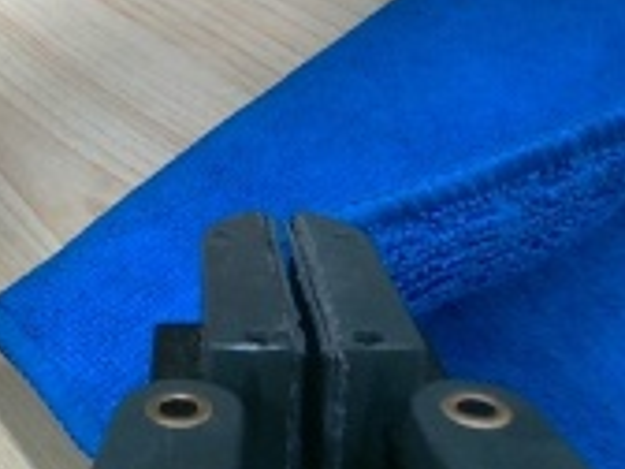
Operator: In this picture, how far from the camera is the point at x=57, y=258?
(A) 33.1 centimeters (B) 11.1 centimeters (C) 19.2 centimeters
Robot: (C)
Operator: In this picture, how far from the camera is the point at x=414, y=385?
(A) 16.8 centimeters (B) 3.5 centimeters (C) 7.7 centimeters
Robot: (C)
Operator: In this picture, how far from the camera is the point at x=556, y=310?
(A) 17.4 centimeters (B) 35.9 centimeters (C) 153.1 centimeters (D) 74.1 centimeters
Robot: (A)
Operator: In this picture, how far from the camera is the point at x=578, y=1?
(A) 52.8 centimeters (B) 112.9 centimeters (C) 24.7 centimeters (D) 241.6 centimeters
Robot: (C)
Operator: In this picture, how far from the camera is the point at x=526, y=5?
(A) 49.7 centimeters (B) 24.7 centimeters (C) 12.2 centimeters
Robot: (B)
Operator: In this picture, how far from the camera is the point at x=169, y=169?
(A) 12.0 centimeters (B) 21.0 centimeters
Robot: (B)
